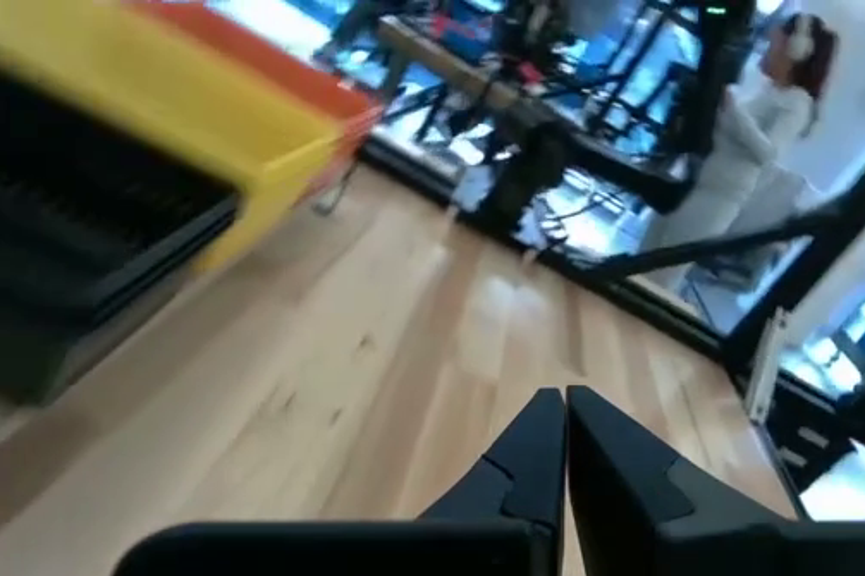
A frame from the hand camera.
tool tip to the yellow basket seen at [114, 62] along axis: 26 centimetres
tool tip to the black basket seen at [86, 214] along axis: 14 centimetres
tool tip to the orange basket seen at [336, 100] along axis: 32 centimetres
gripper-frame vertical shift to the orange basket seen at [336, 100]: up: 6 centimetres
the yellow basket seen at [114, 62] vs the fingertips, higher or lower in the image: higher
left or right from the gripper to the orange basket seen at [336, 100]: left
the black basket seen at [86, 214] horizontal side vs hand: left
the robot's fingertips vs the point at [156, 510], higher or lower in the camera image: higher
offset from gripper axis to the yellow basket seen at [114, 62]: left: 24 centimetres; up: 8 centimetres
